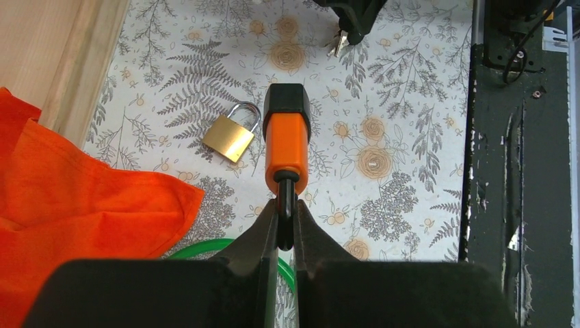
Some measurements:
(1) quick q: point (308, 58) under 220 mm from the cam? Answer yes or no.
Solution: No
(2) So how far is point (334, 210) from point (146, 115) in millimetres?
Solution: 248 mm
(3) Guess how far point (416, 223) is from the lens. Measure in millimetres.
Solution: 334 mm
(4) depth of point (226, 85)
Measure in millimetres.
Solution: 360 mm
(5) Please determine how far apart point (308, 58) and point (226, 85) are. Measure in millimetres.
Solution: 109 mm
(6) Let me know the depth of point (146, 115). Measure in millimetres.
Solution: 349 mm
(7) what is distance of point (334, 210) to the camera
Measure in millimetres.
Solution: 334 mm
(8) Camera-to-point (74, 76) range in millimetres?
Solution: 308 mm
